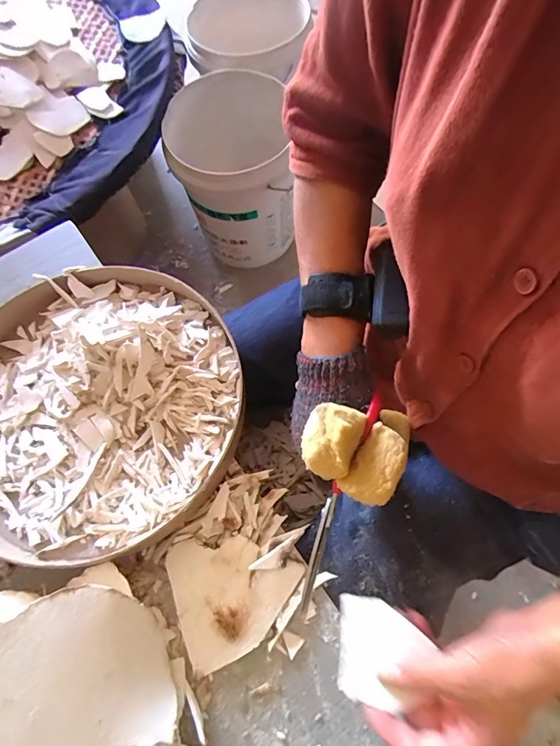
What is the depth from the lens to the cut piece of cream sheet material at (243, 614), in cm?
36.5
